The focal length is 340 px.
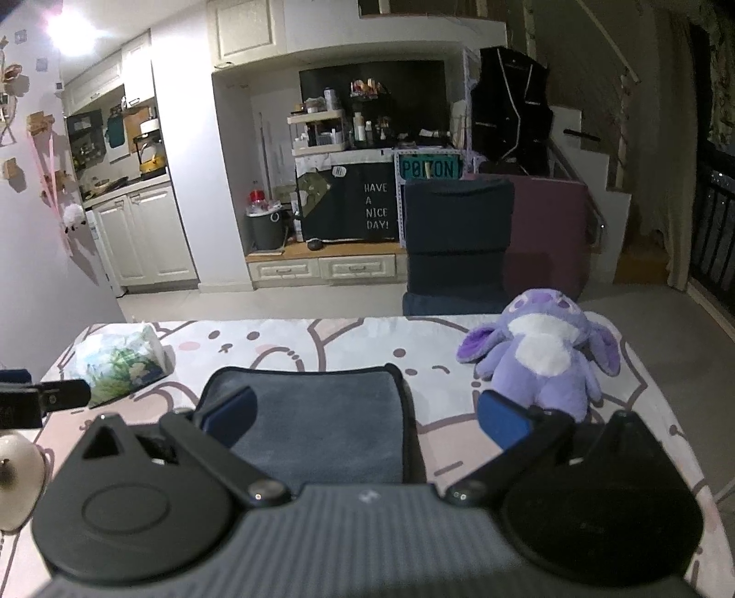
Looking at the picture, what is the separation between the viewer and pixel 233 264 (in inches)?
88.35

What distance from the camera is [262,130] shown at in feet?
6.984

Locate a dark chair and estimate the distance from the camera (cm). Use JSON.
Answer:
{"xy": [458, 238], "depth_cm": 115.0}

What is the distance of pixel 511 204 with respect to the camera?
1075 millimetres

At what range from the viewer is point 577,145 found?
1585mm

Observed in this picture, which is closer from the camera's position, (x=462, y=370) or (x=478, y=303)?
(x=462, y=370)

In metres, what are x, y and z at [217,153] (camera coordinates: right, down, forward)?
(-0.931, -0.977, 1.800)

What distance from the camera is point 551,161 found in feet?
5.515

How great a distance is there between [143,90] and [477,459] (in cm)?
259.7

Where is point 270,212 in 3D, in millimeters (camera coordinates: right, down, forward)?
(-637, -646, 2105)

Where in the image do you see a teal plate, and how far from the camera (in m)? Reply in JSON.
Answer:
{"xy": [429, 168], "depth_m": 1.826}

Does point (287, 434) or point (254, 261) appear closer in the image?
point (287, 434)

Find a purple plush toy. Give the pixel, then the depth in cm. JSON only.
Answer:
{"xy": [546, 353], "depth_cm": 39.6}

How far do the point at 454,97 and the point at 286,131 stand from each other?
3.853ft

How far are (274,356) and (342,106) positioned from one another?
183.9 centimetres

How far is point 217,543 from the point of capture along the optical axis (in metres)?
0.041

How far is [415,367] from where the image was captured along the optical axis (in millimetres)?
502

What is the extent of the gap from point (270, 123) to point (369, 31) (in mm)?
1031

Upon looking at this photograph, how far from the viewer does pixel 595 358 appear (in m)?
0.430

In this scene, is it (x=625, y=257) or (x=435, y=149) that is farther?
(x=625, y=257)
